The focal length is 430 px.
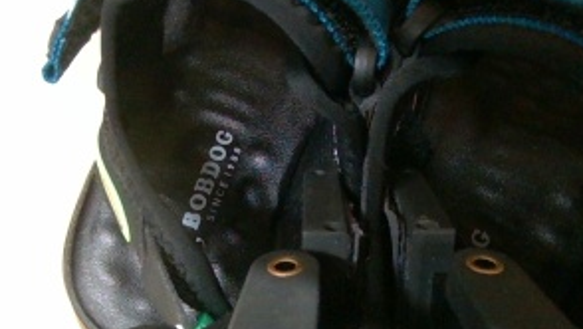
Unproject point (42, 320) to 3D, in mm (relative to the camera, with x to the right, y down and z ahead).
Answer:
(-100, 63, 180)

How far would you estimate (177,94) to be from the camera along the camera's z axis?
0.121 meters

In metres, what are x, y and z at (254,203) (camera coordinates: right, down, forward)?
(-0.010, 0.011, 0.123)

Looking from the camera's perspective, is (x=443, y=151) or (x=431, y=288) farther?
(x=443, y=151)

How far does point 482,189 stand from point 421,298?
6.1 cm

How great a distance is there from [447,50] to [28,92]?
0.208m

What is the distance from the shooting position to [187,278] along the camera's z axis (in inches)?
4.08

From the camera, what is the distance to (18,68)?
0.222 meters

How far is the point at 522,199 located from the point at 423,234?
0.211 feet

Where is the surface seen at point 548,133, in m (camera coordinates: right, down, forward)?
(0.074, -0.009, 0.119)

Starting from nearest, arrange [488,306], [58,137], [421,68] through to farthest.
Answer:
1. [488,306]
2. [421,68]
3. [58,137]

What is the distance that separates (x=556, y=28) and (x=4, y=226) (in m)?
0.216

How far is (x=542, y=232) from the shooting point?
116 mm

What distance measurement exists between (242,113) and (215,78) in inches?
0.49

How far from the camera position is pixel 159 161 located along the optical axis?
11.6 centimetres

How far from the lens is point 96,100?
21.0 centimetres

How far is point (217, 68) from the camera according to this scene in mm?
122

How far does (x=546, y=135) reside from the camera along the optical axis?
11.9 cm

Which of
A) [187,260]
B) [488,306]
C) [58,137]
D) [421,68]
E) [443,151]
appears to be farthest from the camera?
[58,137]

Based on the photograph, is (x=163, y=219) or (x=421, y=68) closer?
(x=421, y=68)

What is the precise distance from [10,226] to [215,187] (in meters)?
0.125

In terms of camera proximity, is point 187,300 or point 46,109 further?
point 46,109

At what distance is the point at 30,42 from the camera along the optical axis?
0.226 meters
